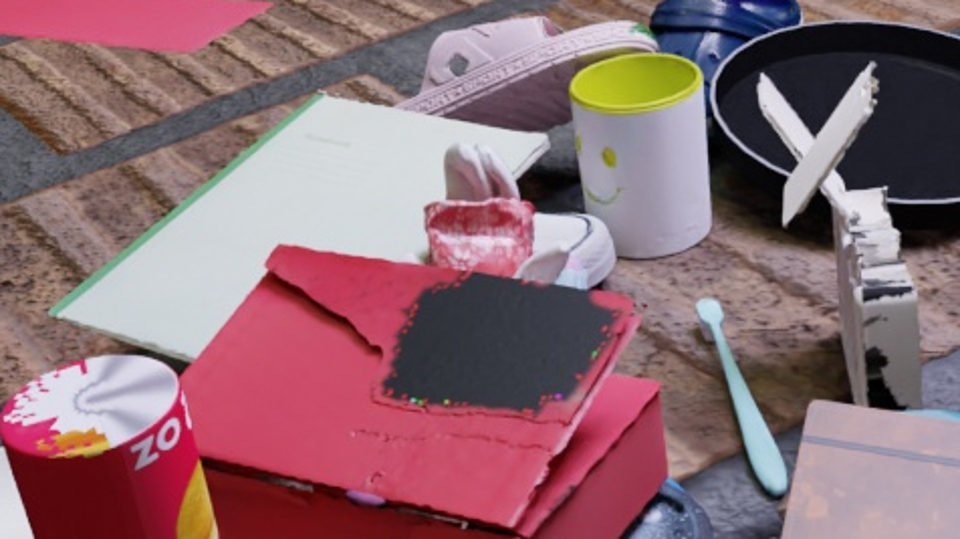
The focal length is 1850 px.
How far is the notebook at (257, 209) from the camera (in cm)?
106.5
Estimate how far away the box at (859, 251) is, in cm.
95.6
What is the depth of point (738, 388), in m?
0.996
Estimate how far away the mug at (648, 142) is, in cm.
116.8
